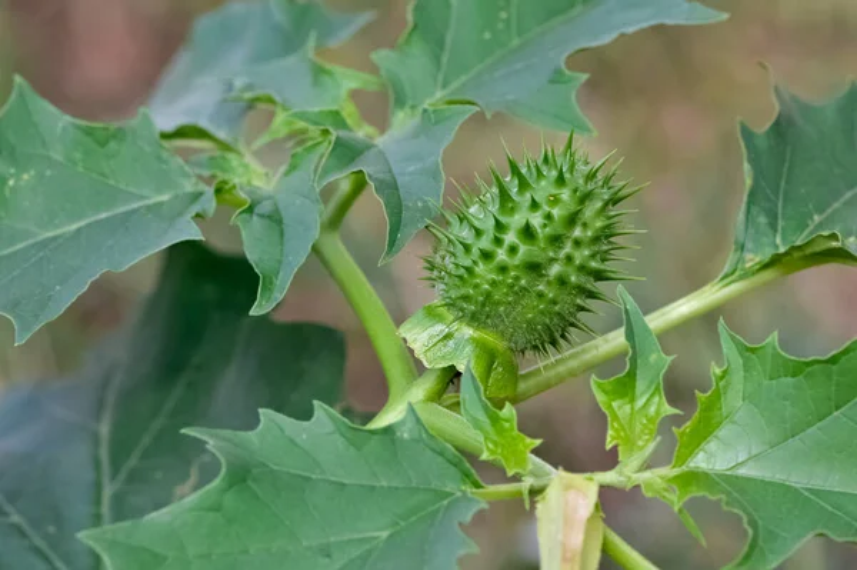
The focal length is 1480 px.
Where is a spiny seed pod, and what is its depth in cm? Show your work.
Location: (532, 250)
Opposite edges: (463, 322), (614, 167)
Size in pixels = sqrt((614 - 463)^2 + (322 - 167)^2) = 216 px
Real size ≈ 4.1 cm
Depth = focal length * real size / size in pixels = 1480 * 4.1 / 216 = 28.1 cm
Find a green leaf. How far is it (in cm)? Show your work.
Location: (634, 392)
Opposite edges: (623, 287), (632, 470)
Size in pixels = sqrt((632 - 623)^2 + (470 - 287)^2) = 183 px
Real size ≈ 3.2 cm
Depth = focal length * real size / size in pixels = 1480 * 3.2 / 183 = 25.9 cm
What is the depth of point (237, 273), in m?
0.344
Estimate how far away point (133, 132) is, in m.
0.298
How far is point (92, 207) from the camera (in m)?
0.292
